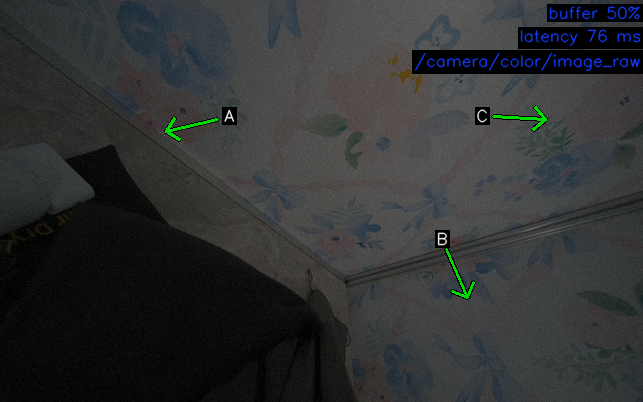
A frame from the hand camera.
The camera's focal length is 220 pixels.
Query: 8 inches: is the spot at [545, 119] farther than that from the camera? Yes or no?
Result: yes
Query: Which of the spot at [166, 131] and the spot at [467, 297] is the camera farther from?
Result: the spot at [467, 297]
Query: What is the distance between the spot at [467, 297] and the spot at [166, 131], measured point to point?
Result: 33 inches
